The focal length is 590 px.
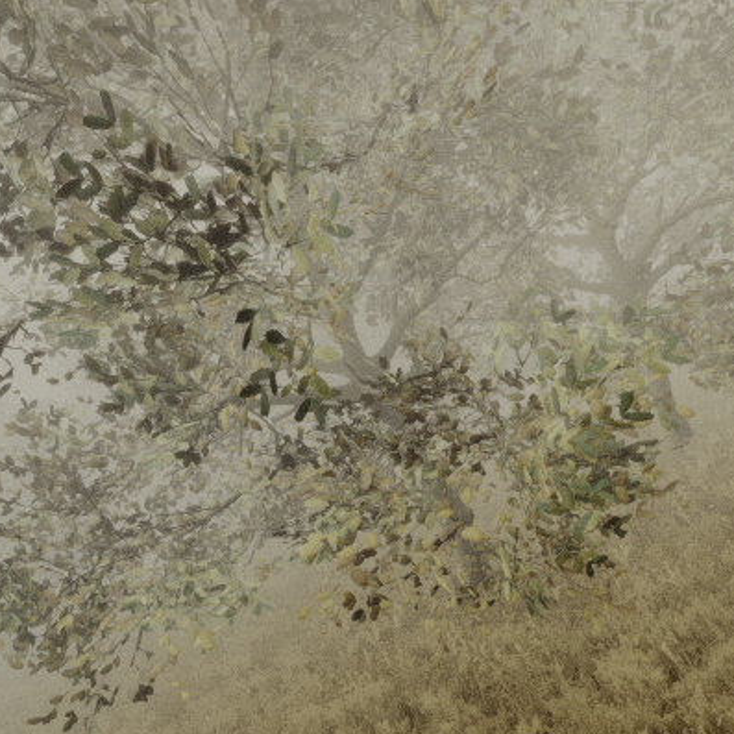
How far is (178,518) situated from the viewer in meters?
9.22

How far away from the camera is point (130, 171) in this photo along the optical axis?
464cm

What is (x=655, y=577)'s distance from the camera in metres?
7.62

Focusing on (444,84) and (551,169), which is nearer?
(444,84)

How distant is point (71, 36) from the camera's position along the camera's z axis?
442 cm

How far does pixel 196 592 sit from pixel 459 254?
273 inches

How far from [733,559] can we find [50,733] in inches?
538

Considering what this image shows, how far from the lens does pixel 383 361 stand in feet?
19.5

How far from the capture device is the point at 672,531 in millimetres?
8303

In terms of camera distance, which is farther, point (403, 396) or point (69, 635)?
point (69, 635)

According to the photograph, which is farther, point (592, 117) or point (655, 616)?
point (592, 117)

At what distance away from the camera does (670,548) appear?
8.13 metres

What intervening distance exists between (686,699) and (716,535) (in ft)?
11.1

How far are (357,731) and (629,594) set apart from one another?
3571 millimetres

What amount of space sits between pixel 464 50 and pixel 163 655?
1471 cm

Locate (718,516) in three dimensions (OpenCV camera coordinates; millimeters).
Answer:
(4730, 2051, 8050)

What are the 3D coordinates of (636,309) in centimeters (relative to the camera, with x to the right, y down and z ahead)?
(195, -40, 440)

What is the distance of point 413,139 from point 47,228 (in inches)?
114

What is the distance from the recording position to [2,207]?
4.23 metres

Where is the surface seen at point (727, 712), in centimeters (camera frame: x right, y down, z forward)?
(299, 289, 487)

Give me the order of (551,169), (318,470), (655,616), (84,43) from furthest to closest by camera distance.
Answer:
(551,169) > (655,616) > (318,470) > (84,43)

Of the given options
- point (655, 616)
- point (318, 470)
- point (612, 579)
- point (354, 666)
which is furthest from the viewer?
point (354, 666)
